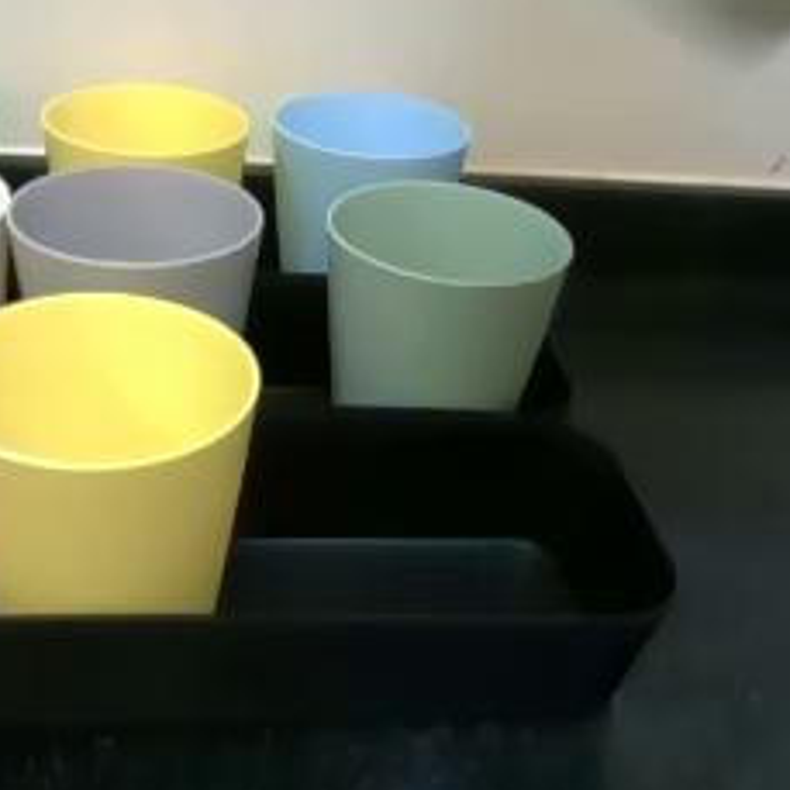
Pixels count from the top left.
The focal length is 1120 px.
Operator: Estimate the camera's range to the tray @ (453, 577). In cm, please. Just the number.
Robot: 33.7
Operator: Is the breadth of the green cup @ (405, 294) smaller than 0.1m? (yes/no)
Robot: yes
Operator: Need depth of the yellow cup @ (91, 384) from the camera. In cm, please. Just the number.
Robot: 28.7
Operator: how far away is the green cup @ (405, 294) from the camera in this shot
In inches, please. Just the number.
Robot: 12.4
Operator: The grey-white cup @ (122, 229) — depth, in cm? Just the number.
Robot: 35.4
